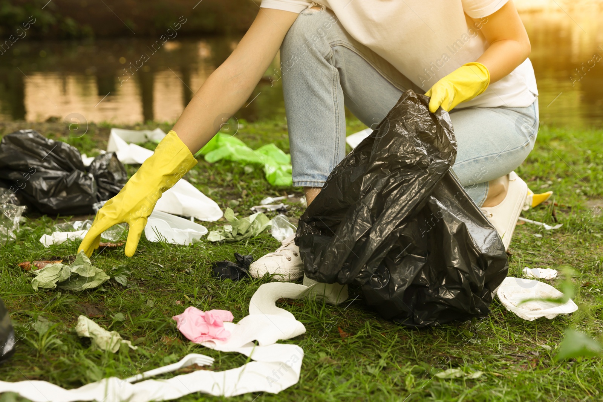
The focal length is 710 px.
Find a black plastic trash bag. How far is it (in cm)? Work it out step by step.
Position in the image: (404, 224)
Endpoints: (371, 133), (444, 322)
Apparent size = √((444 - 371)² + (322 - 133)²) = 203 px
Real size ≈ 33.6 cm
Distance from the camera = focal length × real size / apparent size = 710 × 33.6 / 203 = 117.5 cm
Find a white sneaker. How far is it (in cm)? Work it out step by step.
Position in the image: (508, 209)
Endpoints: (505, 249), (518, 176)
Apparent size = √((518 - 505)² + (249 - 176)²) = 74 px
Real size ≈ 16.0 cm
Distance from the camera = focal length × real size / apparent size = 710 × 16.0 / 74 = 153.5 cm
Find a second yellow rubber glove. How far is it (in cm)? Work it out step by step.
Position in the image: (141, 193)
Endpoints: (87, 255), (184, 144)
Apparent size = √((184 - 87)² + (255 - 144)²) = 147 px
Real size ≈ 27.8 cm
Distance from the camera = focal length × real size / apparent size = 710 × 27.8 / 147 = 134.3 cm
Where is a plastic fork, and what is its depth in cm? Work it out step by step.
Position in the image: (173, 366)
Endpoints: (123, 380), (212, 357)
Apparent size = √((212 - 123)² + (380 - 357)²) = 92 px
Real size ≈ 13.9 cm
Distance from the camera = focal length × real size / apparent size = 710 × 13.9 / 92 = 107.3 cm
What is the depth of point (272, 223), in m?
1.642
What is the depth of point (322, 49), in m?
1.417
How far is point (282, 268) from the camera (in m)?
1.353
